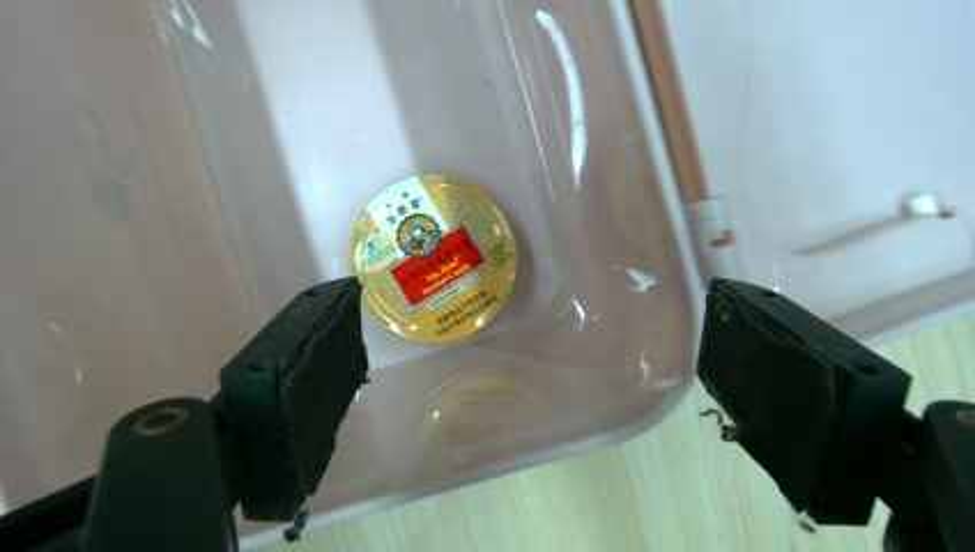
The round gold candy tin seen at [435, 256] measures 6.7 centimetres across.
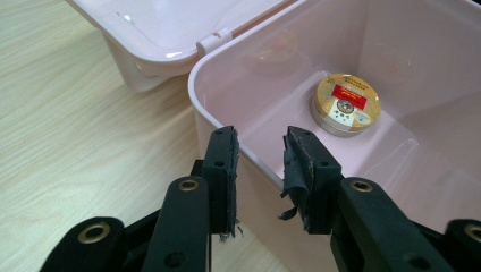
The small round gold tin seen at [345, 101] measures 6.7 centimetres across.
